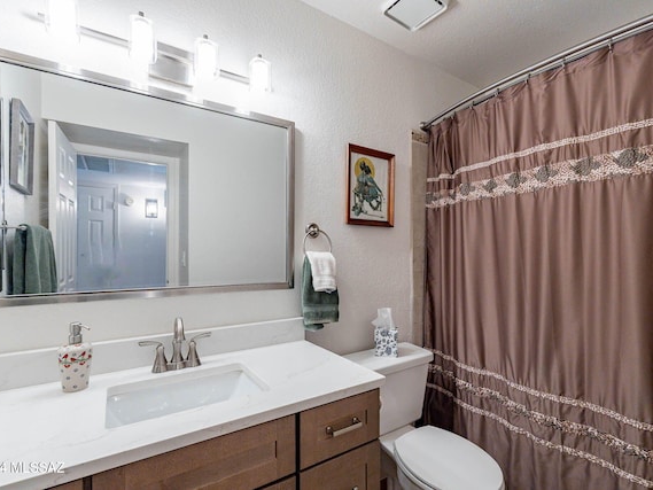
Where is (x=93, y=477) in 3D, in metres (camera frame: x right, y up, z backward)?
(-0.45, -0.45, -0.62)

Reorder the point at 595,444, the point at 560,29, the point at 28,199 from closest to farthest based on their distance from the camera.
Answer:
1. the point at 28,199
2. the point at 595,444
3. the point at 560,29

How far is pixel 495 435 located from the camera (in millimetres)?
1498

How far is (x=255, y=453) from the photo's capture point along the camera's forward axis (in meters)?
0.79

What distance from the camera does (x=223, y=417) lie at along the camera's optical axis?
2.49 ft

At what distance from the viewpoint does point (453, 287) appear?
5.73 ft

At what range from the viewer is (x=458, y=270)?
1.72 metres

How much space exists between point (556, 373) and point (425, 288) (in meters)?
0.76

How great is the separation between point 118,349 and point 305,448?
69 centimetres

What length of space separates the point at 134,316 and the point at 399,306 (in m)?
1.31

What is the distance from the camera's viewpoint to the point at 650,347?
1055 mm

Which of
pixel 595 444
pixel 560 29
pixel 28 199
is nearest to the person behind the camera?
pixel 28 199

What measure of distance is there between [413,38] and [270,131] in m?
0.99

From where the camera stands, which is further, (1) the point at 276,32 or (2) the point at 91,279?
(1) the point at 276,32

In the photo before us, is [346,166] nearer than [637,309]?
No

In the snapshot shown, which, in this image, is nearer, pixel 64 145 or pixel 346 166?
pixel 64 145

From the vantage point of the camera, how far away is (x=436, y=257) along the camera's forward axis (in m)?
1.86

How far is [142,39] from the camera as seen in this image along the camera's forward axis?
1.07 metres

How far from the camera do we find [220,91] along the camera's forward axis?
1.29 metres

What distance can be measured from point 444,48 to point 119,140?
1.71 m

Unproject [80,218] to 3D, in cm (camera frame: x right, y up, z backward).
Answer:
(-79, 9, -104)

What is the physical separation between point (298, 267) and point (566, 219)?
113cm

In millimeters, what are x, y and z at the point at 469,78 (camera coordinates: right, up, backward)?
(957, 1107, -2101)
